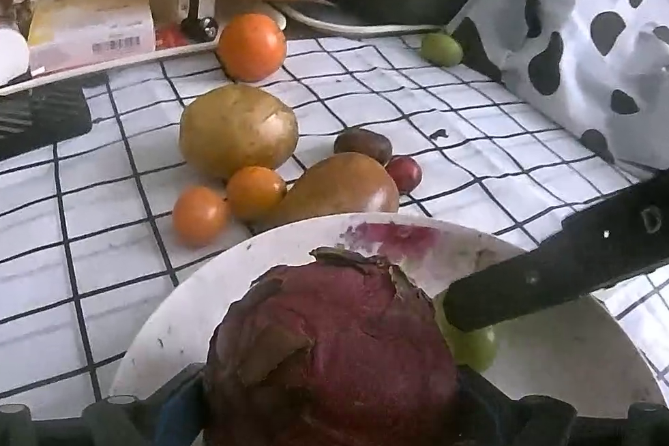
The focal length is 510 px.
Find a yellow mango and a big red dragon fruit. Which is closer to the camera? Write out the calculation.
Yellow mango: pixel (237, 130), depth: about 24.5 cm
Big red dragon fruit: pixel (333, 383), depth: about 10.5 cm
Depths: 10.5 < 24.5
Answer: big red dragon fruit
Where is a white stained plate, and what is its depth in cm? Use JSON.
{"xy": [571, 369], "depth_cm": 19.0}
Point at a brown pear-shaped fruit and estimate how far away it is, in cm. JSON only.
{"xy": [340, 195], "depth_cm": 22.8}
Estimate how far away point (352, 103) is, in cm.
35.2
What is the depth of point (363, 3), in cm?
44.1
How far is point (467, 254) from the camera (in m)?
0.218
